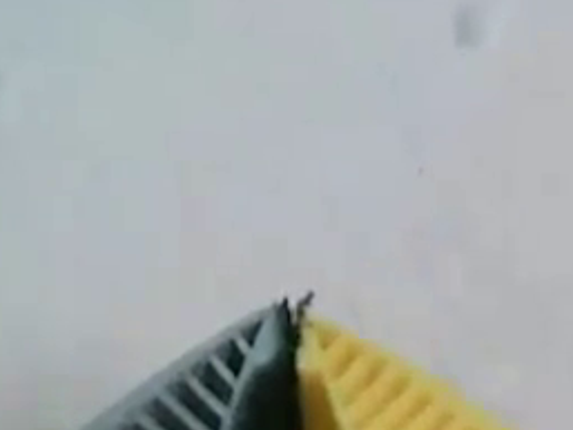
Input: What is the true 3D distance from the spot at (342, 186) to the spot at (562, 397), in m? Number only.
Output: 0.077
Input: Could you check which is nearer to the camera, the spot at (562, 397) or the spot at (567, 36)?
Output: spot at (562, 397)
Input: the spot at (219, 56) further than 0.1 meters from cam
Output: yes
